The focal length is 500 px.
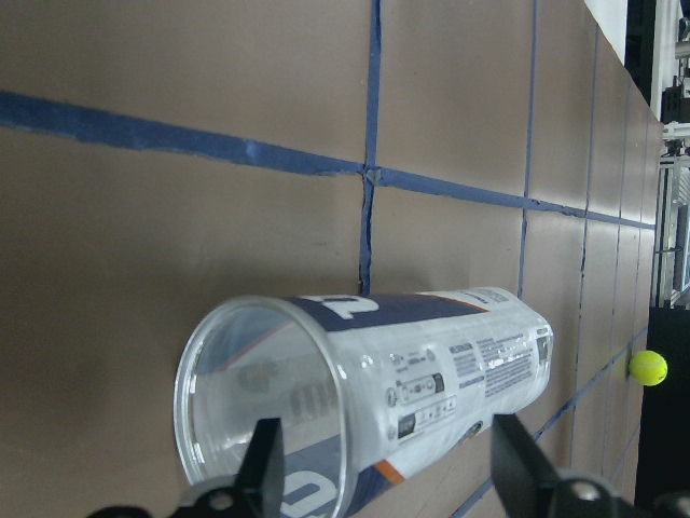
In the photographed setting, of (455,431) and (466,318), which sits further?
(466,318)

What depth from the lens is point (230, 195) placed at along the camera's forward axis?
0.186 metres

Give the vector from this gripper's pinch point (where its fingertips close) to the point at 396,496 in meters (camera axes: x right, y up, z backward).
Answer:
(0.016, -0.085, -0.139)

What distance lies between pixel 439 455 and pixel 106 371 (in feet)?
0.389

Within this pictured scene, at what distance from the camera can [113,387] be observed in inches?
6.12

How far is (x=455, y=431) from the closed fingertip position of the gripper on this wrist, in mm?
38

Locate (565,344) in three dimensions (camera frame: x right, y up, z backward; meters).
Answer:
(0.255, -0.102, -0.590)

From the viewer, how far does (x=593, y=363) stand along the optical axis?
71.8 cm

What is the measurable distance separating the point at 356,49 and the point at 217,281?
13.3 cm

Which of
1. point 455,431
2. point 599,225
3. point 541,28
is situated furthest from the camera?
point 599,225

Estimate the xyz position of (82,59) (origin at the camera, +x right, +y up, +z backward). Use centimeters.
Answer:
(-7.6, 5.6, -14.1)

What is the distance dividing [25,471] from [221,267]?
0.278ft

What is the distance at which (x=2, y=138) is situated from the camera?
0.418 ft

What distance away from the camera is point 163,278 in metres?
0.166

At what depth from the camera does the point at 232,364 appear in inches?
7.32

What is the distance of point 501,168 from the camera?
0.395 meters

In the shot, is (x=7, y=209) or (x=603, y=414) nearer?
(x=7, y=209)

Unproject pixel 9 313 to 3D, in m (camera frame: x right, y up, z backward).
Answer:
(-0.090, -0.015, -0.131)

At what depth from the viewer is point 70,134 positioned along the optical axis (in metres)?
0.140

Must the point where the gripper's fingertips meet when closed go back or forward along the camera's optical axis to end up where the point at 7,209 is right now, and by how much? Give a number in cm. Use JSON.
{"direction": "back", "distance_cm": 3.1}

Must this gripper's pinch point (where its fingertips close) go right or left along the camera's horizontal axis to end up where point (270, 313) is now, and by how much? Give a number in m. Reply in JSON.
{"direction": "left", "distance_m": 0.037}

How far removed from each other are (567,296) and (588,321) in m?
0.125

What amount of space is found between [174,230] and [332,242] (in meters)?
0.084

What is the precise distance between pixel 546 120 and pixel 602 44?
0.251 m

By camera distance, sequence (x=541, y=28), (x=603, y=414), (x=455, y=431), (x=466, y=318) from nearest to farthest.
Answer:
(x=455, y=431), (x=466, y=318), (x=541, y=28), (x=603, y=414)

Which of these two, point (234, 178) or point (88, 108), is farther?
point (234, 178)

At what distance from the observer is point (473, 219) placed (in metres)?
0.360
